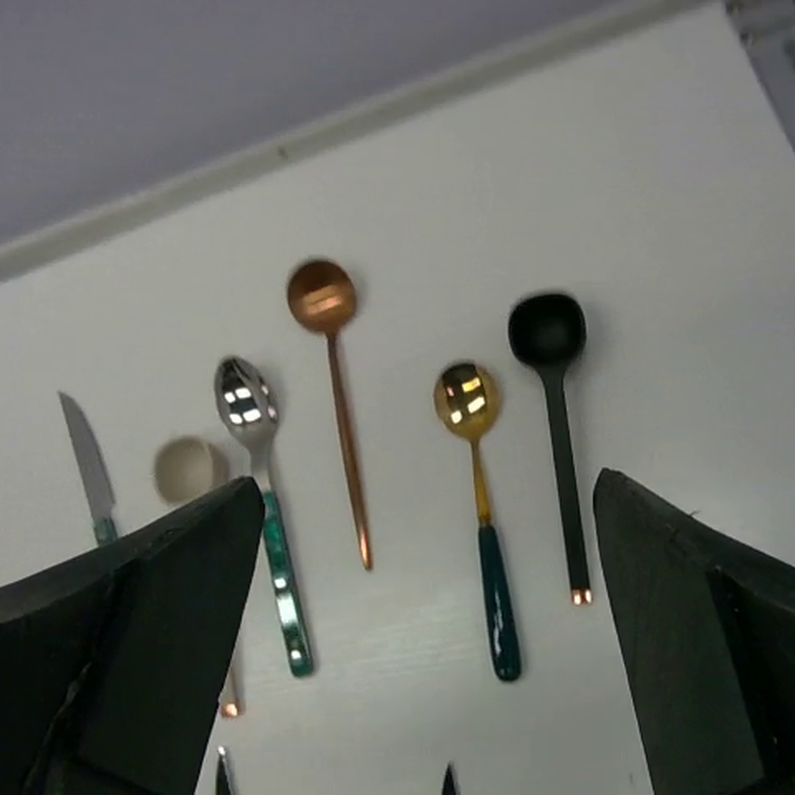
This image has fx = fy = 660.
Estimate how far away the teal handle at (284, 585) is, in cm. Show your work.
True span ≈ 11.5 cm
Edges: (265, 493), (303, 675)
Span in the image = √((303 - 265)² + (675 - 493)²) = 186 px
Distance = focal length × true span / span in the image = 660 × 11.5 / 186 = 40.8 cm
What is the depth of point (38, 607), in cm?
7.5
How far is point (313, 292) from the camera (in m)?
0.443
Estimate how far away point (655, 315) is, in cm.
39.8
